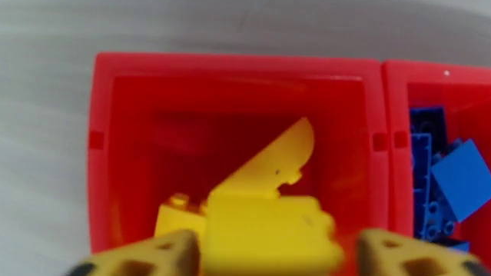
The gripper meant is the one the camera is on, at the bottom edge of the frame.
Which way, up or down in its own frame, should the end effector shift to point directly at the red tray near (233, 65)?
It's up in the gripper's frame.
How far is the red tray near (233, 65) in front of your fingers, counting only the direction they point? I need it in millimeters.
Roughly 55 millimeters ahead of the tips.
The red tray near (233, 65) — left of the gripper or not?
Yes
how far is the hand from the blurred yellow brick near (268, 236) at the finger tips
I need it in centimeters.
Estimated at 0.6 centimeters.
